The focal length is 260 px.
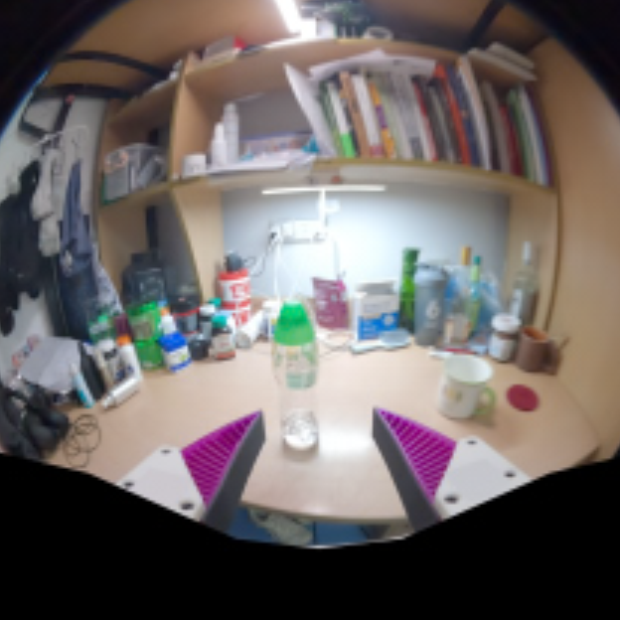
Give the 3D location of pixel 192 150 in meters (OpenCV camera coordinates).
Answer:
(-0.337, -0.450, 0.577)

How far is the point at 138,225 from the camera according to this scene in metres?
0.827

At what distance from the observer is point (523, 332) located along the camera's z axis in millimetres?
497

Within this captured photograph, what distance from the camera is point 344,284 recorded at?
0.716m

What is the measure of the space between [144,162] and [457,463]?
35.24 inches

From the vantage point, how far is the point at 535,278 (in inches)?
20.27

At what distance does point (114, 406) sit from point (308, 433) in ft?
1.446

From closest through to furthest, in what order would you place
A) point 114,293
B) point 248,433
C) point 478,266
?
1. point 248,433
2. point 478,266
3. point 114,293

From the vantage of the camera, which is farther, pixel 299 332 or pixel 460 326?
pixel 460 326

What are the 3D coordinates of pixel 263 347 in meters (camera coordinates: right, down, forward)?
(-0.128, 0.102, 0.708)

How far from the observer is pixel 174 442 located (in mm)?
362

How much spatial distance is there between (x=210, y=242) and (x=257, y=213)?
233 mm

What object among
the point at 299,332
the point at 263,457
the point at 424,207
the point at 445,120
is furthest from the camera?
the point at 424,207

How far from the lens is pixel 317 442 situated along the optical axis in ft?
1.244

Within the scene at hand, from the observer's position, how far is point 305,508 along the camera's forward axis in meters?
0.262

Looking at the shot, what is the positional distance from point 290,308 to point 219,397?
0.302 m

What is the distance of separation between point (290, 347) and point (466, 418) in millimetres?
352

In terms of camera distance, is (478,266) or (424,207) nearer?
(478,266)

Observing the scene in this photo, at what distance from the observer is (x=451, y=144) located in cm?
43.5

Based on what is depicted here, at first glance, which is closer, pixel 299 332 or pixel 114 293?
pixel 299 332

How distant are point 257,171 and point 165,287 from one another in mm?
534

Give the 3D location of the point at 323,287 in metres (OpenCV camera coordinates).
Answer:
(0.038, -0.064, 0.745)

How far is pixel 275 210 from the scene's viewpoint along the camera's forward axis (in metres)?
0.879
